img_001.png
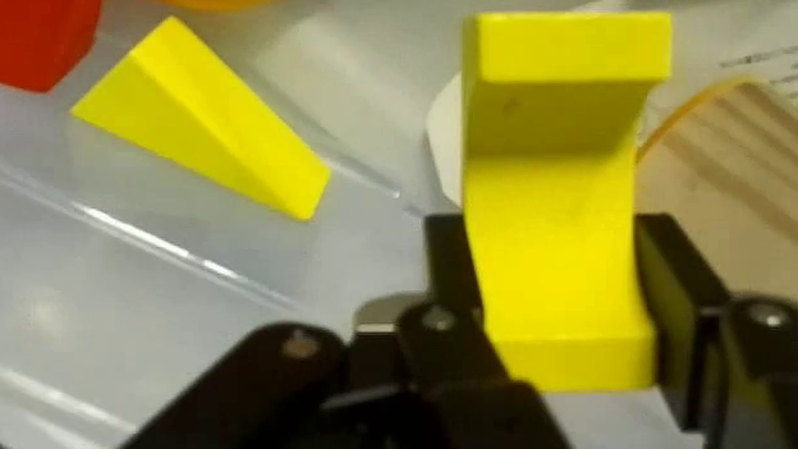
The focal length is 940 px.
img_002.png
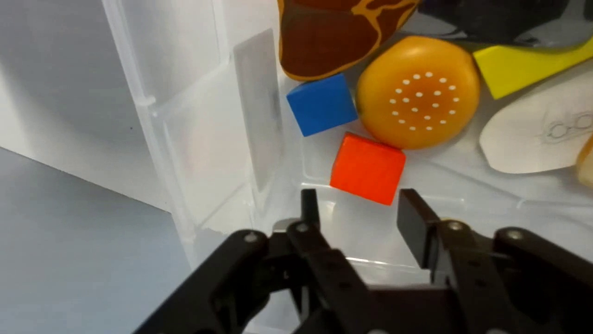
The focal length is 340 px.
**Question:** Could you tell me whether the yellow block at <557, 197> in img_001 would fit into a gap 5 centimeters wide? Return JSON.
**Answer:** {"value": true}

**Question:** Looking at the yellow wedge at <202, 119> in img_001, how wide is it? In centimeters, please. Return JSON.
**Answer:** {"value_cm": 2.9}

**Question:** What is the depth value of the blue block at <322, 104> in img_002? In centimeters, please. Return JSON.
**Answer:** {"value_cm": 20.8}

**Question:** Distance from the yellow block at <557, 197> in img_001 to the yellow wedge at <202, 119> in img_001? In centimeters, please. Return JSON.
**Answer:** {"value_cm": 10.4}

